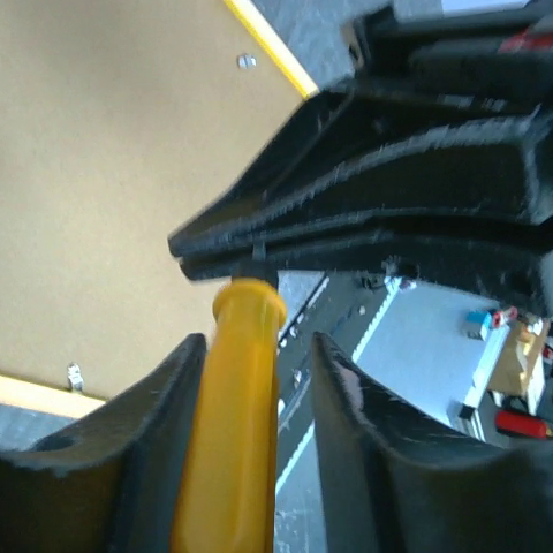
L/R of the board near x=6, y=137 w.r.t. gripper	left
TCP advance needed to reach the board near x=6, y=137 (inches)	6.3
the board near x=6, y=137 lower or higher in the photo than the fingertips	higher
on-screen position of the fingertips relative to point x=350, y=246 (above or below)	below
